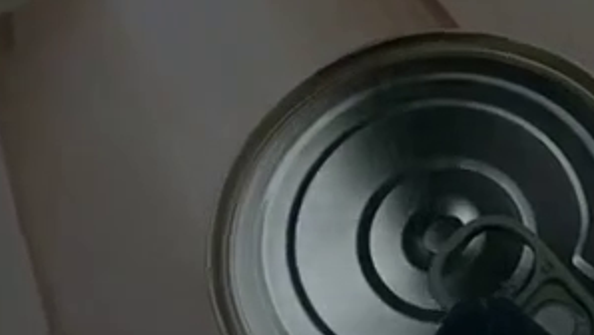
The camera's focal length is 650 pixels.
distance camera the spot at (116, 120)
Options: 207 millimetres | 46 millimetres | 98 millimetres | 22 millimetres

207 millimetres

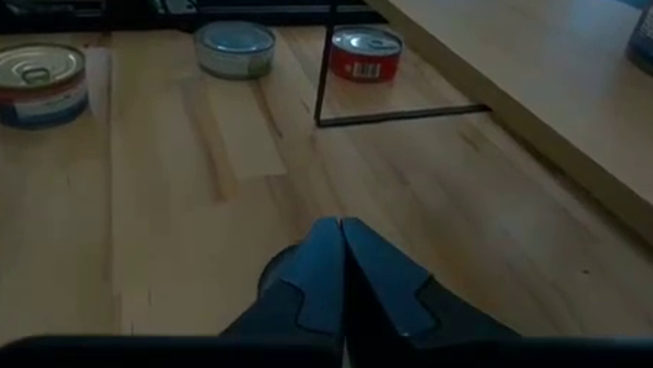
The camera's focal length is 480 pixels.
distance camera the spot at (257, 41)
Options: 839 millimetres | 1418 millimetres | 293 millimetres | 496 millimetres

496 millimetres

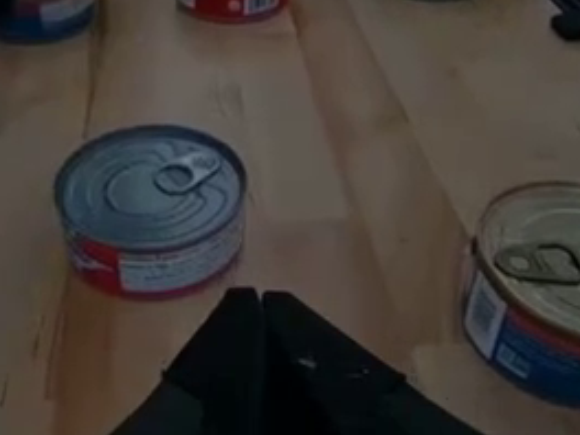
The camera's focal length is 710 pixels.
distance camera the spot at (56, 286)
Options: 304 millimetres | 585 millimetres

304 millimetres

